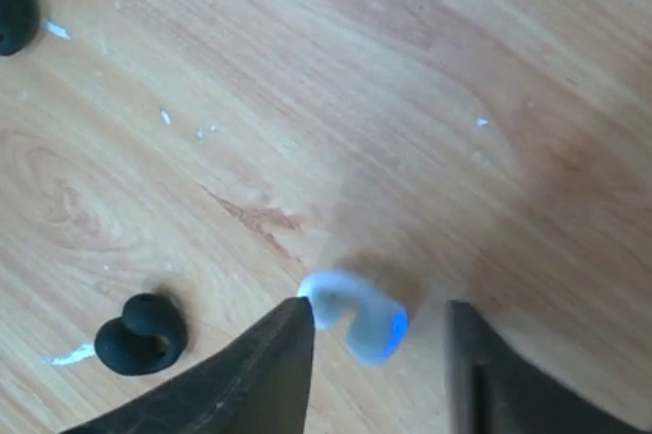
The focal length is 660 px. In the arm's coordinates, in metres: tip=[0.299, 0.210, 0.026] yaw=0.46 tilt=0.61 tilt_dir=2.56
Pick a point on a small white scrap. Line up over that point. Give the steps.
Small white scrap: at (57, 360)
Spot straight below the gripper: (396, 292)
Gap right in the image ≈ -0.125 m
Gap up in the image ≈ -0.046 m
Image right, in the arm's axes = (cos(yaw), sin(yaw)) = (cos(0.46), sin(0.46)) = (0.896, 0.444)
Image up, in the arm's axes = (-sin(yaw), cos(yaw)) = (-0.444, 0.896)
Move = gap right × image right + gap up × image up = -0.125 × (0.896, 0.444) + (-0.046) × (-0.444, 0.896) = (-0.092, -0.097) m
New position = tip + move = (0.299, 0.210) + (-0.092, -0.097) = (0.207, 0.113) m
Length of the move = √((-0.092)² + (-0.097)²) = 0.134 m
Lined up to begin with (within 0.02 m)? 0.134 ≥ 0.02, so no
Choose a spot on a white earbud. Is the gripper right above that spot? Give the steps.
White earbud: at (340, 291)
Spot straight below the gripper: (396, 292)
Gap right in the image ≈ -0.015 m
Gap up in the image ≈ -0.001 m
Image right, in the arm's axes = (cos(yaw), sin(yaw)) = (cos(0.46), sin(0.46)) = (0.896, 0.444)
Image up, in the arm's axes = (-sin(yaw), cos(yaw)) = (-0.444, 0.896)
Move = gap right × image right + gap up × image up = -0.015 × (0.896, 0.444) + (-0.001) × (-0.444, 0.896) = (-0.013, -0.008) m
New position = tip + move = (0.299, 0.210) + (-0.013, -0.008) = (0.286, 0.202) m
Length of the move = √((-0.013)² + (-0.008)²) = 0.015 m
Lined up (within 0.02 m)? 0.015 < 0.02, so yes
